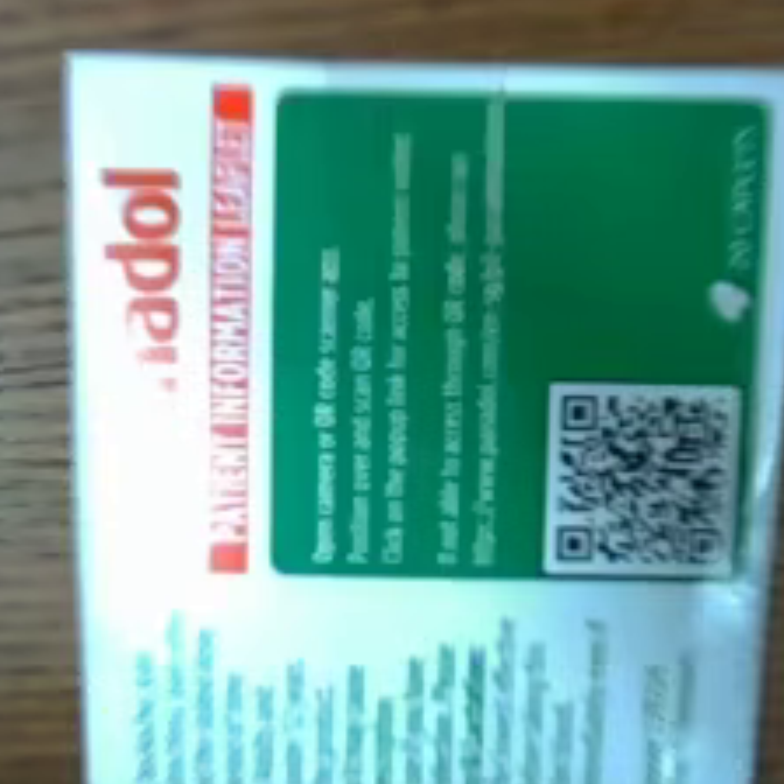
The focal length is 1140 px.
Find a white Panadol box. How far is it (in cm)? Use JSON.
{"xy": [432, 267], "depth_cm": 8.0}
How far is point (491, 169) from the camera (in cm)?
7.9
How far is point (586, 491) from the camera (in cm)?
8.2
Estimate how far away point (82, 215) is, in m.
0.08
